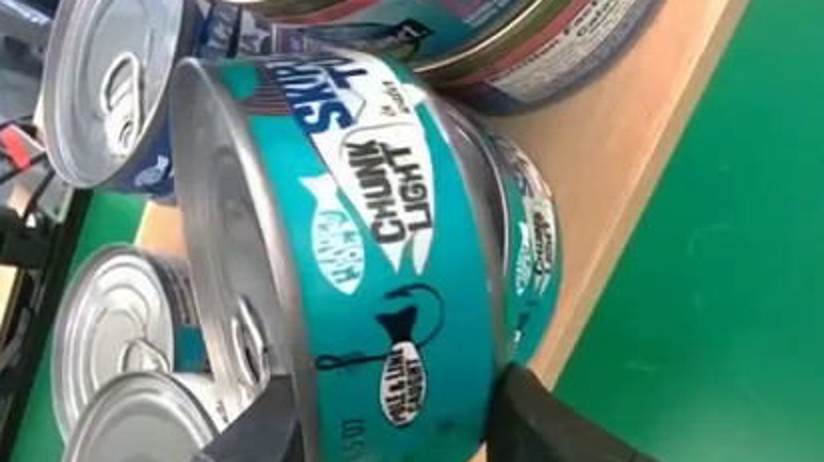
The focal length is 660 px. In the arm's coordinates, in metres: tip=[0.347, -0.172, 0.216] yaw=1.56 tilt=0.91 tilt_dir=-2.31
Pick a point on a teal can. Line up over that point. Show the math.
Teal can: pixel (391, 341)
Where the gripper would land: (410, 410)
Gap right in the image: about 0.009 m (measured parallel to the ground, though from here the point appears left of the landing spot)
Gap up in the image: about 0.009 m
Image right, in the arm's axes = (cos(yaw), sin(yaw)) = (cos(1.56), sin(1.56)) = (0.011, 1.000)
Image up, in the arm's axes = (-sin(yaw), cos(yaw)) = (-1.000, 0.011)
Move = gap right * image right + gap up * image up = 0.009 * (0.011, 1.000) + 0.009 * (-1.000, 0.011) = (-0.009, 0.009) m
New position = tip + move = (0.347, -0.172) + (-0.009, 0.009) = (0.338, -0.163) m
Distance to move = sqrt((-0.009)^2 + 0.009^2) = 0.013 m
Lined up before moving (within 0.02 m)? 0.013 < 0.02, so yes
